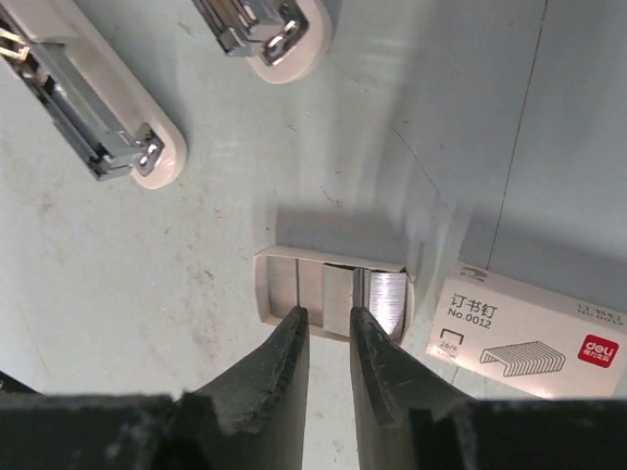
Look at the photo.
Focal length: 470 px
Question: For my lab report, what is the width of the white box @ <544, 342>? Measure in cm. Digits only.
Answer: 3.1

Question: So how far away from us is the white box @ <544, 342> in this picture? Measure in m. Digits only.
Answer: 0.135

